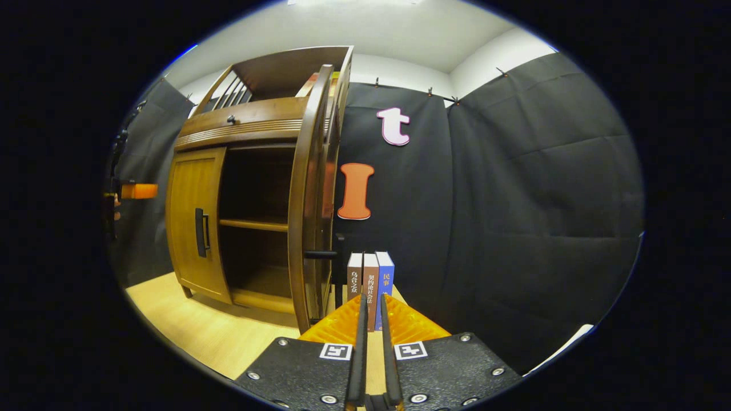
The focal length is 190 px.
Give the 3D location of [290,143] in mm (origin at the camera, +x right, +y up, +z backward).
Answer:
(-189, 185, -395)

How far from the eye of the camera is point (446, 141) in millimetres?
994

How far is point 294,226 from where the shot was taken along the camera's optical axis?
127mm

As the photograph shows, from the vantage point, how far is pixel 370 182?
951mm

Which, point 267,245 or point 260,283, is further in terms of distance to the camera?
point 267,245

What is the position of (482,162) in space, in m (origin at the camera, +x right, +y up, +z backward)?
(0.605, 0.278, -0.792)

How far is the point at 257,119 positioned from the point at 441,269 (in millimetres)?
1162

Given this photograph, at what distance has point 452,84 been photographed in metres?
1.52

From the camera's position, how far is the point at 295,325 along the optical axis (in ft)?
1.62

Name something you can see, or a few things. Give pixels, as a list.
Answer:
- light wooden floor (200,320)

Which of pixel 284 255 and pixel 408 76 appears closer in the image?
pixel 284 255

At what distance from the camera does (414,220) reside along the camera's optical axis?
0.97 m

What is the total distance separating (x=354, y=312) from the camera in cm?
10.7

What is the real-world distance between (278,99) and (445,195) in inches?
37.56

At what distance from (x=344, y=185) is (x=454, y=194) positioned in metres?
0.63

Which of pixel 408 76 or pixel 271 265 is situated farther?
pixel 408 76

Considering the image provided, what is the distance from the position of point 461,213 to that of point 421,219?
0.781 feet

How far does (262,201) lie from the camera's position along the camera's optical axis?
73.1 centimetres
